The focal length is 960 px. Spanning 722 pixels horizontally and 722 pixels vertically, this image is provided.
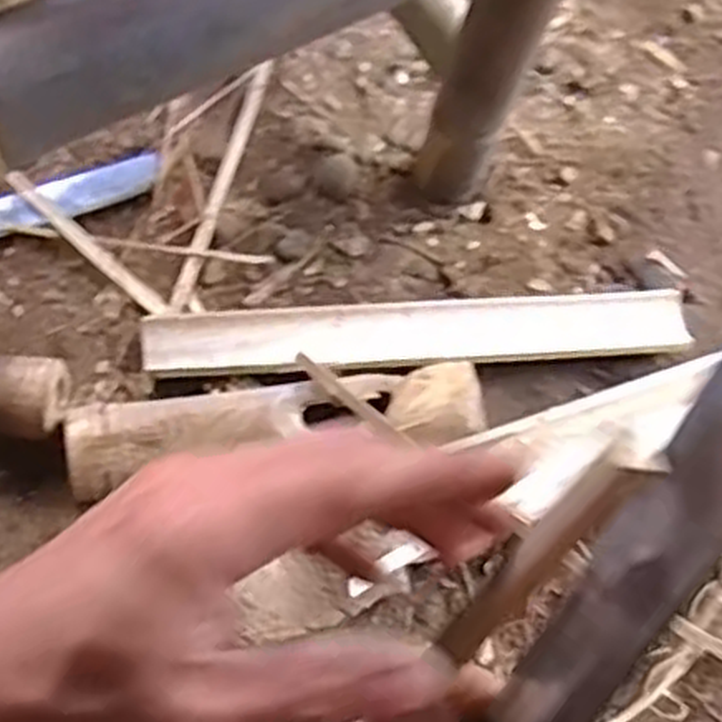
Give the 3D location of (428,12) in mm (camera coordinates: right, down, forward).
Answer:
(43, -247, 729)

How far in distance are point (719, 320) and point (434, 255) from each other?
238 millimetres

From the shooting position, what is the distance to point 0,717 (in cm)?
22.2

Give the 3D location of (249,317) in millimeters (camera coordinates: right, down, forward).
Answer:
(-95, -35, 797)

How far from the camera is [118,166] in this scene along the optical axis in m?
0.846

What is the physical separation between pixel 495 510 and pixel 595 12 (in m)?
0.809

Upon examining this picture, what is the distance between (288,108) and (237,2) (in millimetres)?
379

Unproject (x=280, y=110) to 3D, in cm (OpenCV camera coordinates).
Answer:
(-7.5, -21.9, 86.9)

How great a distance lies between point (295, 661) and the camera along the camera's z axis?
226 mm

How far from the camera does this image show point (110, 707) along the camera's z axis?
21.7 cm

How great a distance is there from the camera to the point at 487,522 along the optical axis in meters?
0.272

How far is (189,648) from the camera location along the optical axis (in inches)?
8.70

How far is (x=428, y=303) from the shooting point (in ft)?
2.695

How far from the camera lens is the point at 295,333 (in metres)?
0.783

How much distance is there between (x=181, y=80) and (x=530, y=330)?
409mm

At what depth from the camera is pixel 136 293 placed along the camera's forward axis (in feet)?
2.598

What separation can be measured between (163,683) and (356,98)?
0.739 meters
